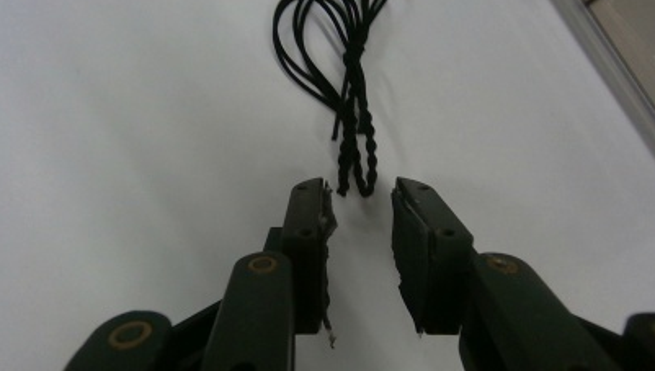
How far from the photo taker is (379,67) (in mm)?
122

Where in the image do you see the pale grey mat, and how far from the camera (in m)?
(131,115), 0.127 m

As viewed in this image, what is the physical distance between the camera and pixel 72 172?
12.8 cm

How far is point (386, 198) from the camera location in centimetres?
12.4

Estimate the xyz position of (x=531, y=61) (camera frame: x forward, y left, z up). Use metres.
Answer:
(0.120, -0.070, 0.042)

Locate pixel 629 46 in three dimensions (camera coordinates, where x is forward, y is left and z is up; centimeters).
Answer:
(11.3, -9.7, 4.5)

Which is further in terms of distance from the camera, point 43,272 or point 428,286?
point 43,272

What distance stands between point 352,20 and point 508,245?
9.5 cm

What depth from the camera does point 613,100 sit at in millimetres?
119

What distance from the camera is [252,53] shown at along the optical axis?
0.407 feet

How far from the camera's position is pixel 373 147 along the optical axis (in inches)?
4.85

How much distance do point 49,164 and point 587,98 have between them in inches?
7.51

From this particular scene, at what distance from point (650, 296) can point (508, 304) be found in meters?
0.106

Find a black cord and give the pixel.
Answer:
(352, 90)

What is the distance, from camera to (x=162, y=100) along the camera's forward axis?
126 millimetres

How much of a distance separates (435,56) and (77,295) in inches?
6.09

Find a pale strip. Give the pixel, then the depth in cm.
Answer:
(611, 66), 11.8 cm

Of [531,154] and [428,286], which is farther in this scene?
[531,154]

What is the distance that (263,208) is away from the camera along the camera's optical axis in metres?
0.126
